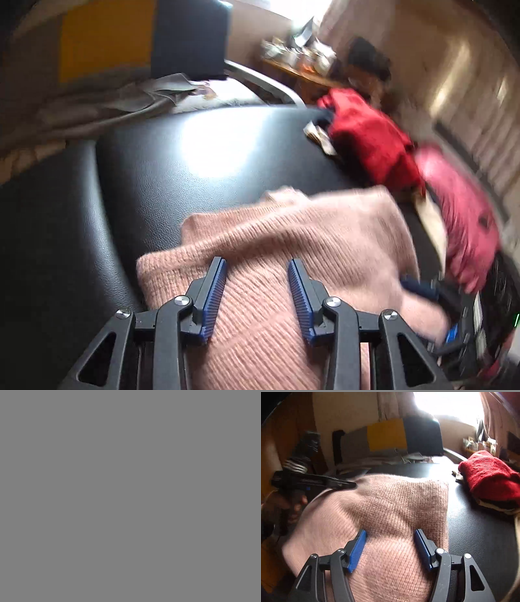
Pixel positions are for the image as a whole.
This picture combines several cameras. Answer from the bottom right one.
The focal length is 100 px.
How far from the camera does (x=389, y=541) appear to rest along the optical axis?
103 mm

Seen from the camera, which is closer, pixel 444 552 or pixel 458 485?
pixel 444 552

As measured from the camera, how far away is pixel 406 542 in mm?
101

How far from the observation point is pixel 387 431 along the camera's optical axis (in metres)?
0.782

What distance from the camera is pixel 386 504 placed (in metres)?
0.131

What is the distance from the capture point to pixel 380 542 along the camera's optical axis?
103mm

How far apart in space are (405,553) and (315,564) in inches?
3.15

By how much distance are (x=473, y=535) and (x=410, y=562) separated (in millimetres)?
158

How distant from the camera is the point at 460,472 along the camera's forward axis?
266mm

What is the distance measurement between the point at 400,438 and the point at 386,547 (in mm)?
976

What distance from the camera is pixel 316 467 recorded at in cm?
106.2

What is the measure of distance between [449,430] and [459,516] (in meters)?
1.260

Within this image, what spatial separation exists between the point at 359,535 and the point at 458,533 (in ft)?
0.576

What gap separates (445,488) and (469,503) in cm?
15.6

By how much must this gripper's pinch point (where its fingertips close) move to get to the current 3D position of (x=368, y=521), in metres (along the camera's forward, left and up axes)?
(-0.007, 0.028, 0.016)

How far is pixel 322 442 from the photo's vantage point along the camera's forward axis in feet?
3.413

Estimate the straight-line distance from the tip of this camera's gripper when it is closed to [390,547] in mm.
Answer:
35

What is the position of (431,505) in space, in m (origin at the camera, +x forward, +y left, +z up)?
(0.114, -0.051, 0.000)

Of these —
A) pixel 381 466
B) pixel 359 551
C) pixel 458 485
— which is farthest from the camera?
pixel 381 466

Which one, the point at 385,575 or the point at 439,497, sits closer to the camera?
the point at 385,575

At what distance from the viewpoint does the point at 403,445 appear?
32.09 inches

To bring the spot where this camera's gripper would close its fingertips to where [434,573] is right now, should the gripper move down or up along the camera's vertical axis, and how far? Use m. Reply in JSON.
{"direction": "down", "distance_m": 0.020}

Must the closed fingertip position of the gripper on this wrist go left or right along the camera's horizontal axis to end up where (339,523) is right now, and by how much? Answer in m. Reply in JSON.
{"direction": "left", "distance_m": 0.070}

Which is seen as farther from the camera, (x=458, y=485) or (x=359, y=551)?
(x=458, y=485)

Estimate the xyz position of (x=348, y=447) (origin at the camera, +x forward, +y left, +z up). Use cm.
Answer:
(92.0, 45.8, 65.2)

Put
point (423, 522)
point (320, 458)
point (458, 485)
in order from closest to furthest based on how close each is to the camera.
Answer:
point (423, 522) → point (458, 485) → point (320, 458)

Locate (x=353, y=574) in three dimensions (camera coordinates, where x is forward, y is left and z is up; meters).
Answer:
(0.069, 0.032, -0.062)
